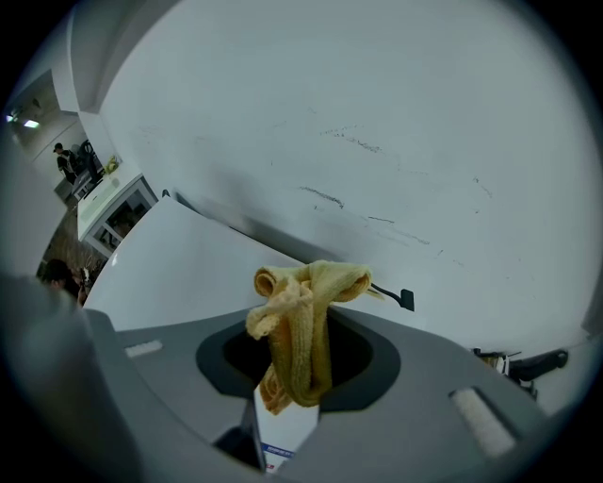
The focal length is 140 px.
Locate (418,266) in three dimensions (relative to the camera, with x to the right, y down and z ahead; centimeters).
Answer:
(24.2, 6.0, 24.3)

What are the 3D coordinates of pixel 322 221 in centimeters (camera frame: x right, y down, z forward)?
(4.0, -3.1, 27.1)

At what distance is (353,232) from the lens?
25.8 centimetres

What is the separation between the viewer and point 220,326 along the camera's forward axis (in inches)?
2.44

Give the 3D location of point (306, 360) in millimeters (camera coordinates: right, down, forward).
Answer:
(3, 78, 74)

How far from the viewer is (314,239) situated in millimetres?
321

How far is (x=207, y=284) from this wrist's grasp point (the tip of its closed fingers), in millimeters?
93

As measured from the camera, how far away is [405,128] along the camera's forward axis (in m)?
0.113

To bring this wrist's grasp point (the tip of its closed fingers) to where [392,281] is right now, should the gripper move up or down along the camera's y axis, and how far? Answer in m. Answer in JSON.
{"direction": "down", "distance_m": 0.058}

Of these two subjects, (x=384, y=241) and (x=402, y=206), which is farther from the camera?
(x=384, y=241)

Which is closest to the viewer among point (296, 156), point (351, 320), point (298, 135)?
point (351, 320)

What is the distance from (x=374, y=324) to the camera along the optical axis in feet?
0.228

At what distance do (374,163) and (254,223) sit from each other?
0.319 metres

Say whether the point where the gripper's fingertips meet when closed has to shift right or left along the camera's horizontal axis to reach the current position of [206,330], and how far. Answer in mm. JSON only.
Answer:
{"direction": "left", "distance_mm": 41}

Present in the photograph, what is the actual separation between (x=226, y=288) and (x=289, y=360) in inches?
3.59

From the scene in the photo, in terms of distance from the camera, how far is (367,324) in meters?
0.070

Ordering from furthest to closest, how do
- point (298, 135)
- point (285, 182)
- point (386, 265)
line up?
point (386, 265), point (285, 182), point (298, 135)

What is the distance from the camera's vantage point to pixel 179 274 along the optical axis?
12.7 cm

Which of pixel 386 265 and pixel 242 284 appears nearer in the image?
pixel 242 284

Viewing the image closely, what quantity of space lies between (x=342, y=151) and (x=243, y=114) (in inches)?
6.40

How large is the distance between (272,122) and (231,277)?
210mm

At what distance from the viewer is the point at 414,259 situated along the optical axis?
238 mm

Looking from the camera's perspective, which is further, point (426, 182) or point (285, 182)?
point (285, 182)

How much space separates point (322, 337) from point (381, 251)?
23.4 cm

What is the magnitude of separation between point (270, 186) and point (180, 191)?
19.77 inches

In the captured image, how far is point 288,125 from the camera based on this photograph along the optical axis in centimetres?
16.4

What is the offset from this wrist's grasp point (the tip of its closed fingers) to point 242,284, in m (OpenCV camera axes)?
(-0.052, -0.006, 0.026)
